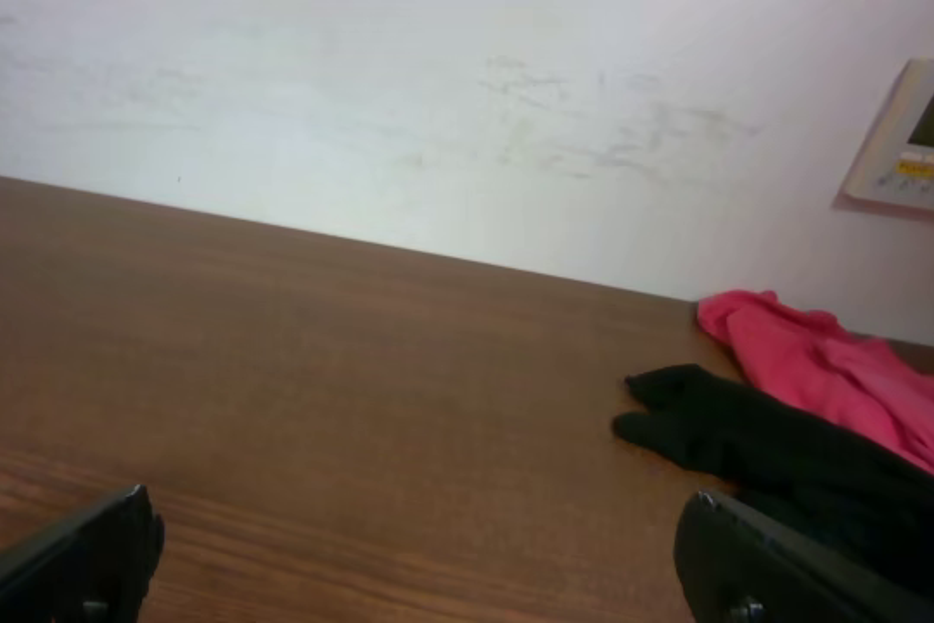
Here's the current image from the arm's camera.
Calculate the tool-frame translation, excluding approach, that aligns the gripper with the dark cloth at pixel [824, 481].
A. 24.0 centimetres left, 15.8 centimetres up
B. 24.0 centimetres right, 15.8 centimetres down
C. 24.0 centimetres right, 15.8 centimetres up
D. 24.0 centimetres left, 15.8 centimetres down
B
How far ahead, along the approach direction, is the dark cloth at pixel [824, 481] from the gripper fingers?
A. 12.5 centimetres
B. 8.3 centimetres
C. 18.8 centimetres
C
